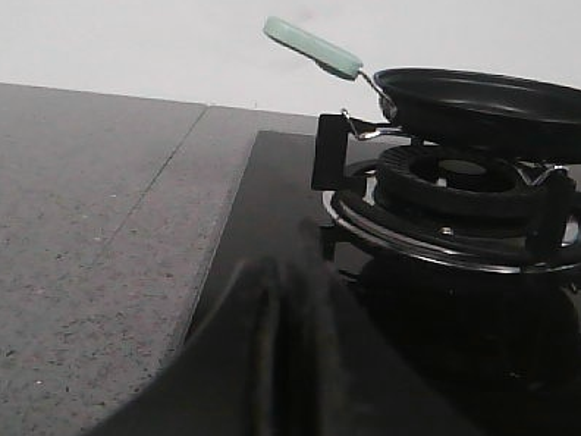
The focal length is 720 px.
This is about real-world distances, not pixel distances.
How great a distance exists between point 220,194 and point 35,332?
0.201m

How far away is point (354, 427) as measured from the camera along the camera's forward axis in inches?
2.59

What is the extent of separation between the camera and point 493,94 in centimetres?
52.1

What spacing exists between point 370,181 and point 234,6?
0.308 metres

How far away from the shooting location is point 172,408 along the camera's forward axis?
0.068 metres

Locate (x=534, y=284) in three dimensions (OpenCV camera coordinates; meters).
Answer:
(0.133, 0.035, 0.397)

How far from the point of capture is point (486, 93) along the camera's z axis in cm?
52.3

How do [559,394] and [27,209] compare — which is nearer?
[559,394]

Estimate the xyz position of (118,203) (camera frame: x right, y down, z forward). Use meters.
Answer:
(-0.110, -0.010, 0.462)

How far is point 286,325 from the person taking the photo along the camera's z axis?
108 mm

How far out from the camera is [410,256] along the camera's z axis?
1.329ft

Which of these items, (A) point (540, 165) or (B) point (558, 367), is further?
(A) point (540, 165)

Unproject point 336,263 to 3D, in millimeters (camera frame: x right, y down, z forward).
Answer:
(25, 25, 399)

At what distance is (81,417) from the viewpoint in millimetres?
267

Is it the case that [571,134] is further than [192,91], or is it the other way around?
[192,91]

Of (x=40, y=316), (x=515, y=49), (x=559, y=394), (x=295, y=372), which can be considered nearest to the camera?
(x=295, y=372)

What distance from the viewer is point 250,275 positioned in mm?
108

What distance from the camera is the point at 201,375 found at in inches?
2.99

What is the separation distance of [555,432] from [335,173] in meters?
0.216

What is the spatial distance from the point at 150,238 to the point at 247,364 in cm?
34.6

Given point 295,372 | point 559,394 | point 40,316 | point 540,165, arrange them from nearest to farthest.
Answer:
1. point 295,372
2. point 559,394
3. point 40,316
4. point 540,165

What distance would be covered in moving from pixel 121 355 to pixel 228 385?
0.797 ft

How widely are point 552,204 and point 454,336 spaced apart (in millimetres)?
102
